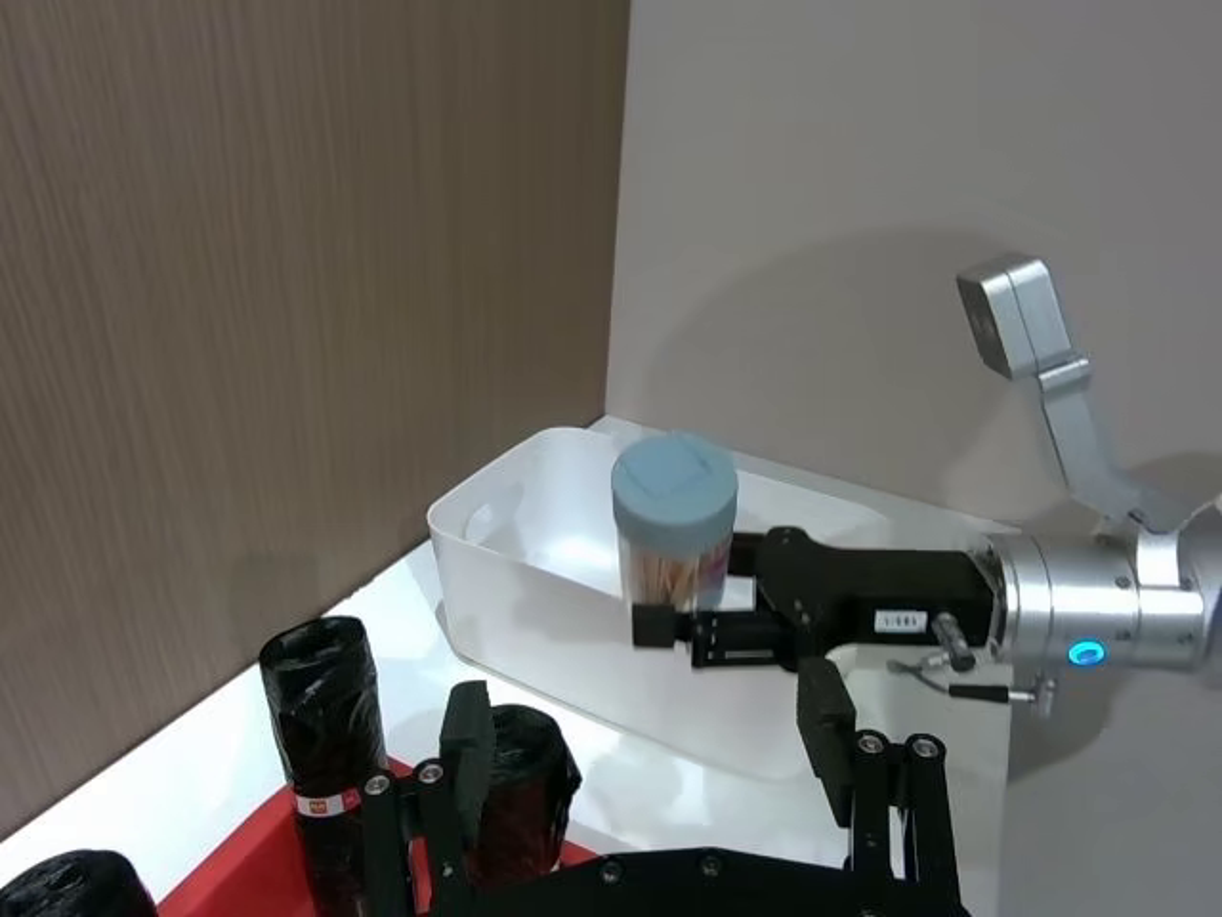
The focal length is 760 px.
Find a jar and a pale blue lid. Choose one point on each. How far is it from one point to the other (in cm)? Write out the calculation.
Jar: pixel (663, 574), depth ≈ 31.3 cm
Pale blue lid: pixel (680, 488), depth ≈ 30.6 cm
Offset across the image ≈ 3.7 cm
Depth offset = 31.3 − 30.6 = 0.7 cm
Distance = √(offset across the image² + depth offset²) = √(3.7² + 0.7²) = 3.8 cm
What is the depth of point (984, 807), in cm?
46.2
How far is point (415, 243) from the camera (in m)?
0.578
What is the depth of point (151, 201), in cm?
39.6
